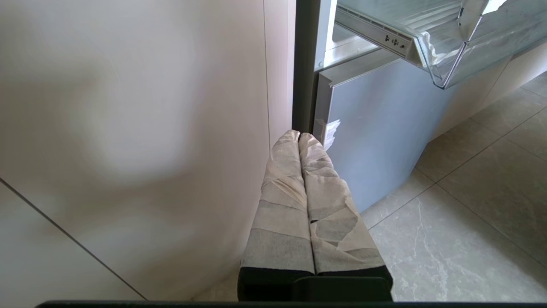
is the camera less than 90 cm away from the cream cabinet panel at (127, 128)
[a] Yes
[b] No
[a]
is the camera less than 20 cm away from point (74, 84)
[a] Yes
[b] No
[b]
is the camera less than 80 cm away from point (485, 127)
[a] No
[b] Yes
[a]
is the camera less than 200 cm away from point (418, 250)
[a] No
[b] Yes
[b]
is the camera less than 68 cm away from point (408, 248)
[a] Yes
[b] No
[b]
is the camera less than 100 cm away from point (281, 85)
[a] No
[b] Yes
[b]
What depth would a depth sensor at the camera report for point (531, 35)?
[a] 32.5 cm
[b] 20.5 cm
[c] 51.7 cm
[c]
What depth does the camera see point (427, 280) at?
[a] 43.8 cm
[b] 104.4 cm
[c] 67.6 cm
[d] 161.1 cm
[b]
